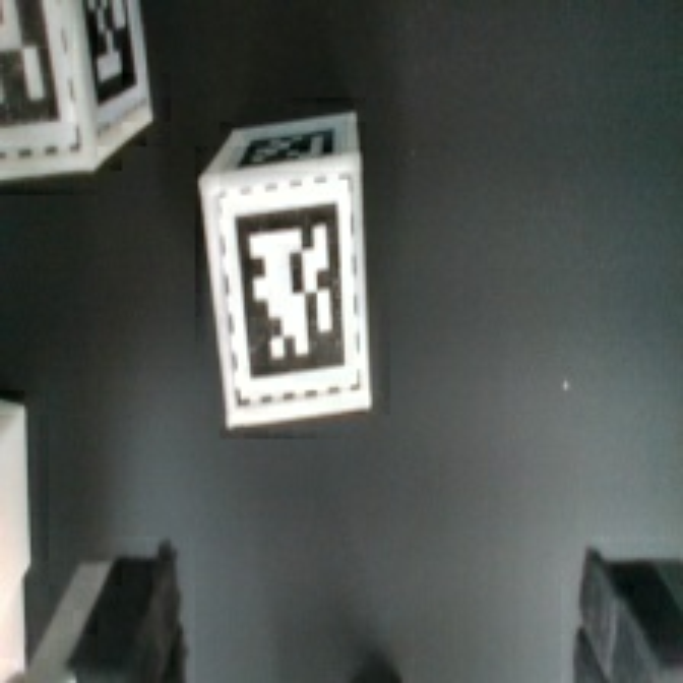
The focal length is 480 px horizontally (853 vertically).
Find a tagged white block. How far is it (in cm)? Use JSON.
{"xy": [282, 202], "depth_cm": 9.3}
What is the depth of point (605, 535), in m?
0.15
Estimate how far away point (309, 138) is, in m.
0.11
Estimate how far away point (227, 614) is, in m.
0.15
